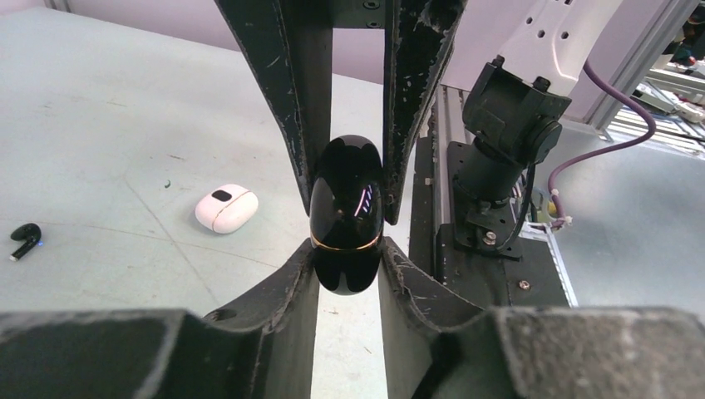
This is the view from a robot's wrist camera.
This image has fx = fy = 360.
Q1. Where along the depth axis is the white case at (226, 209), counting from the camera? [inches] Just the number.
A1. 12.5

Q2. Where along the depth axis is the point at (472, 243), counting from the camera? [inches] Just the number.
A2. 14.0

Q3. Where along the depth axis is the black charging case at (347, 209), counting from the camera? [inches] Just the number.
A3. 4.3

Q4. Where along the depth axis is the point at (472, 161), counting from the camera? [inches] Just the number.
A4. 15.3

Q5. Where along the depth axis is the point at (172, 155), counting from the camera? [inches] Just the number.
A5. 15.6

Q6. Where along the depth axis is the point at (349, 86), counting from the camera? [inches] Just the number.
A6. 23.8

